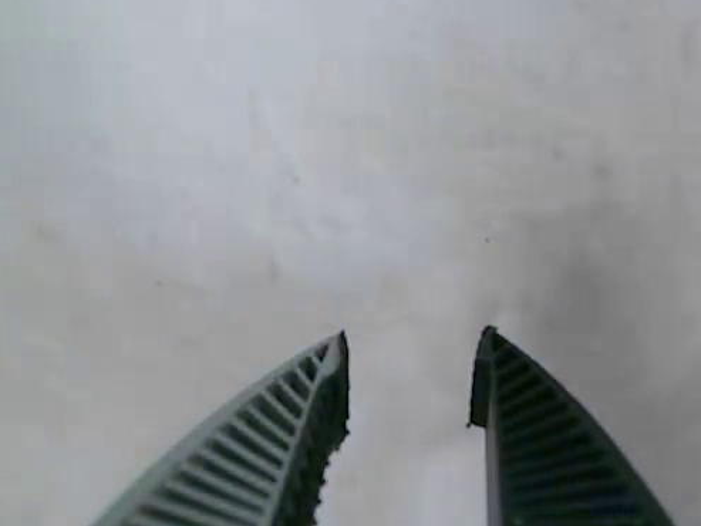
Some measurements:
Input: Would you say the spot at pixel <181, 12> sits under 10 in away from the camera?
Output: yes
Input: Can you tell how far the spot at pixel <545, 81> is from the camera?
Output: 5.5 in, roughly.
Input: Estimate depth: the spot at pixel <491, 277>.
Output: 5.7 in, roughly.
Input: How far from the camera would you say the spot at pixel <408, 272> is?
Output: The spot at pixel <408, 272> sits about 5.7 in away.
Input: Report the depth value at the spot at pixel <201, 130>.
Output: I'd say 5.6 in.
